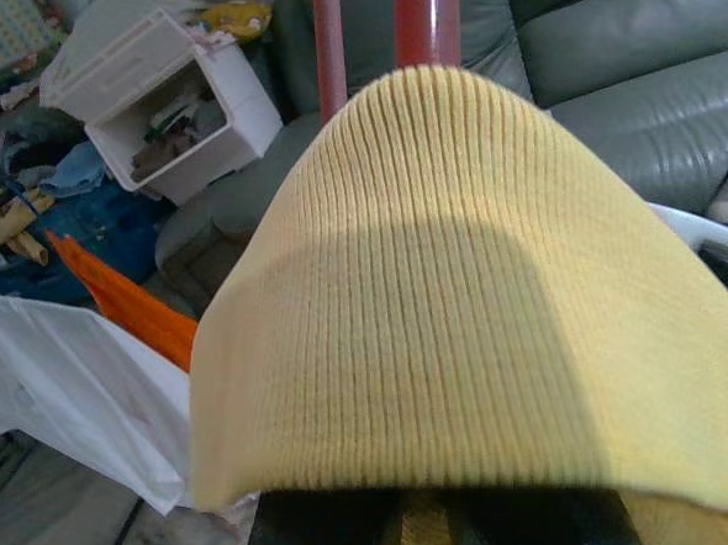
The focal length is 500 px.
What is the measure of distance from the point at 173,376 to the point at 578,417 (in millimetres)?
848

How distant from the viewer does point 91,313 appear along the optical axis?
760mm

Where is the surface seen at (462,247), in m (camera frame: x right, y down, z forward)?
(0.012, -0.003, 0.061)

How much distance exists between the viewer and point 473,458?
0.058 meters

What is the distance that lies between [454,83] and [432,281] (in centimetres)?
2.8

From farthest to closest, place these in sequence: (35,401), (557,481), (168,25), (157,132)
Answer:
(157,132) → (168,25) → (35,401) → (557,481)

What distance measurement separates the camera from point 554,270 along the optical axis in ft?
0.202

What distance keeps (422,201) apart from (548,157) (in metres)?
0.019

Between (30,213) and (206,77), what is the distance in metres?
0.551

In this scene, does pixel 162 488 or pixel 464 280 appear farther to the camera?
pixel 162 488

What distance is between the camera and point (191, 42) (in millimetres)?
1126

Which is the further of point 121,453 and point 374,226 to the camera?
point 121,453

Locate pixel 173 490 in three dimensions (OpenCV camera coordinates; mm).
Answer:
(-336, 384, 886)

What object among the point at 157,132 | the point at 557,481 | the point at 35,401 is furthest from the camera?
the point at 157,132

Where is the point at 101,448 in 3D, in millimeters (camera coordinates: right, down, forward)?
(-429, 288, 825)

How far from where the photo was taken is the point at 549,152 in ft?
0.221

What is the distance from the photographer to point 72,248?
0.877 meters

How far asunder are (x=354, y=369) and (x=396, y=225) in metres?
0.019

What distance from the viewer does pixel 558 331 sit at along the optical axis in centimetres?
6.0

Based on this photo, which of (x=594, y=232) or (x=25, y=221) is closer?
(x=594, y=232)

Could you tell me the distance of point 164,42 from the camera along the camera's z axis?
44.14 inches

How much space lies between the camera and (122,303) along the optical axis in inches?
32.36
